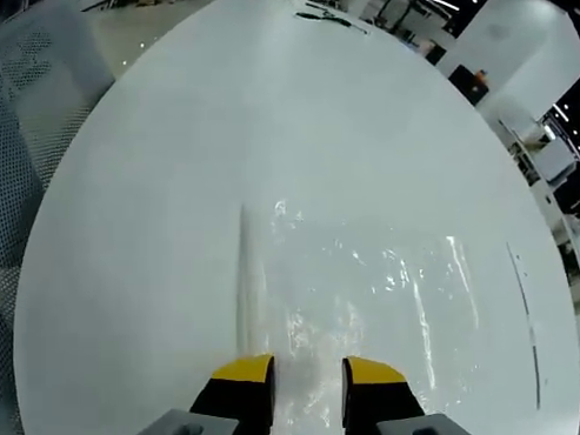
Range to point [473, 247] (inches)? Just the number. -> 9.7
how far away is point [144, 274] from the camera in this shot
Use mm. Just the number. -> 128
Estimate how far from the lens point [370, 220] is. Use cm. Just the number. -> 20.6
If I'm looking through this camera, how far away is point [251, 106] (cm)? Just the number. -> 24.3
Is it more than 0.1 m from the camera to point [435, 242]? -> Yep
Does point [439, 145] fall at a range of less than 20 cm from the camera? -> Nope
